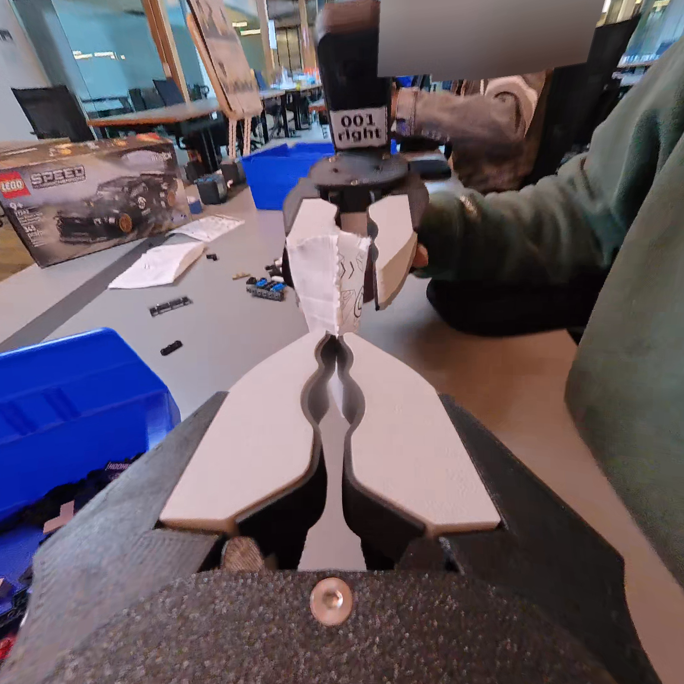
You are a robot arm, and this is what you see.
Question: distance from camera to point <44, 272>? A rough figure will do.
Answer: About 55 cm.

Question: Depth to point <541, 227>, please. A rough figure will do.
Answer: About 33 cm.

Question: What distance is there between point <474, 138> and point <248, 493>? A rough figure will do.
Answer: About 100 cm.

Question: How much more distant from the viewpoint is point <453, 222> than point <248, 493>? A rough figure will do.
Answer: About 25 cm.

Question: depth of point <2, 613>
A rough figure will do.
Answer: About 16 cm.

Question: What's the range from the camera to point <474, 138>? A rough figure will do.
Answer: About 86 cm.

